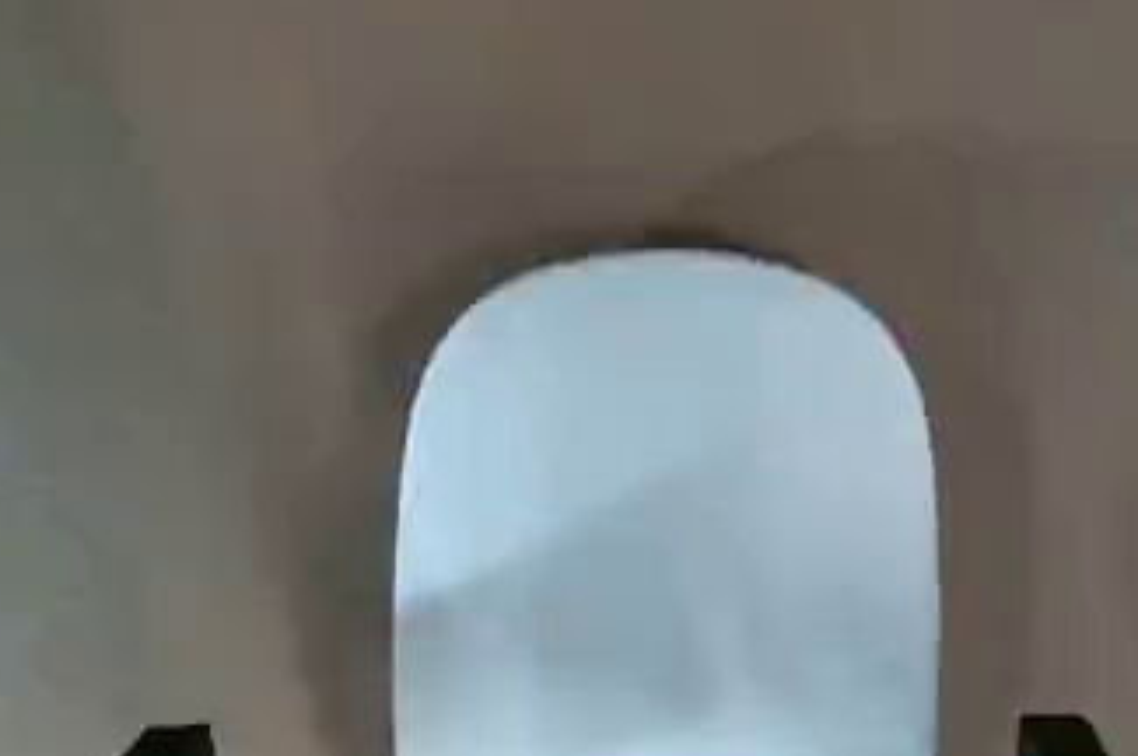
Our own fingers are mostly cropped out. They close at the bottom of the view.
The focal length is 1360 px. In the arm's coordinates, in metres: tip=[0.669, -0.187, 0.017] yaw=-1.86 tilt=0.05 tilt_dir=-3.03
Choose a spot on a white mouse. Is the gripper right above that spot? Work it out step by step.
White mouse: pixel (670, 638)
Going straight down, the gripper lands at: (630, 729)
Gap right in the picture ≈ 0.004 m
Gap up in the picture ≈ 0.017 m
Picture right, in the arm's axes = (cos(yaw), sin(yaw)) = (cos(-1.86), sin(-1.86)) = (-0.285, -0.958)
Picture up, in the arm's axes = (-sin(yaw), cos(yaw)) = (0.958, -0.285)
Move = gap right · picture right + gap up · picture up = 0.004 · (-0.285, -0.958) + 0.017 · (0.958, -0.285) = (0.015, -0.009) m
Goal = tip + move = (0.669, -0.187) + (0.015, -0.009) = (0.684, -0.196) m
Length of the move = √(0.015² + (-0.009)²) = 0.017 m
Lined up (within 0.02 m)? 0.017 < 0.02, so yes
